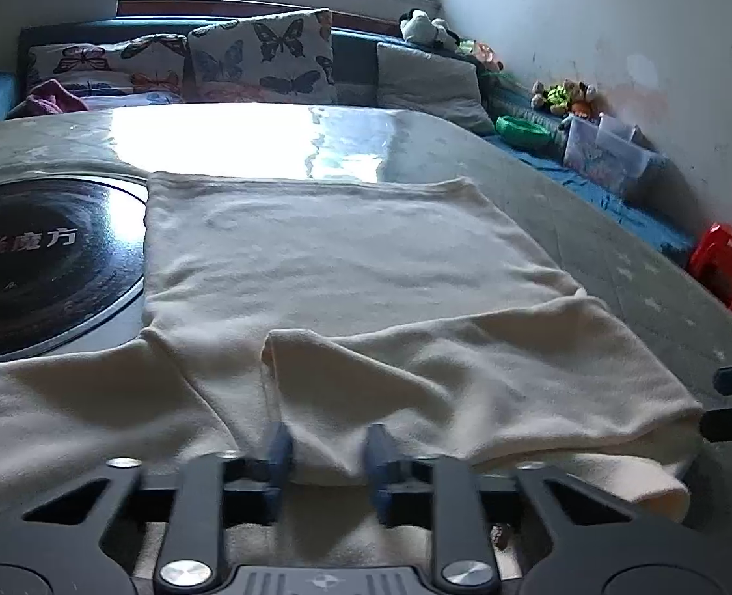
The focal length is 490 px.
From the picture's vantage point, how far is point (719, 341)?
1.149 ft

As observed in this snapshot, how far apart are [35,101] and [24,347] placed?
4.868 feet

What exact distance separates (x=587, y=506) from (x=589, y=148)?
2.301m

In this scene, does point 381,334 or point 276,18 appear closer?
point 381,334

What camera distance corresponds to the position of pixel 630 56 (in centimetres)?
197.4

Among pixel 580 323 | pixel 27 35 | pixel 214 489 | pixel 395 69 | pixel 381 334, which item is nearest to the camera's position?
pixel 214 489

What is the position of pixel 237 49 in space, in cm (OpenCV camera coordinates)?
(-50.4, -101.8, 173.9)

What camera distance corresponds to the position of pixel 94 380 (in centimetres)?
18.1

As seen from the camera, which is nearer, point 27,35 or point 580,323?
point 580,323

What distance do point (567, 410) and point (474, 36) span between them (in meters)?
3.274

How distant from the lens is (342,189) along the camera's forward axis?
403 millimetres

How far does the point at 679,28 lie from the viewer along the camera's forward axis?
168.4cm

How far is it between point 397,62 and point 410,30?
1.151 feet

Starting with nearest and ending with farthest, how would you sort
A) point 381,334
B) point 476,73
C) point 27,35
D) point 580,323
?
point 381,334 → point 580,323 → point 27,35 → point 476,73

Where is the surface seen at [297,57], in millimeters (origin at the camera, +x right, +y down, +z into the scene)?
(-275, -1031, 1882)

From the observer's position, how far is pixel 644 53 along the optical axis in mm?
1896

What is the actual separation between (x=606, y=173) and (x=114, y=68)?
6.900 ft

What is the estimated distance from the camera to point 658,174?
6.345 ft

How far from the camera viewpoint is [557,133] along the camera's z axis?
7.199 feet

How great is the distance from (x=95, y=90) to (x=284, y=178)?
5.091 ft

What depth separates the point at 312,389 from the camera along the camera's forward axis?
18.5 cm

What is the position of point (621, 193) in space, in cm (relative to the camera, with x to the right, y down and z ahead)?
(114.5, -46.9, 191.9)

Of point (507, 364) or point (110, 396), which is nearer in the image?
point (110, 396)
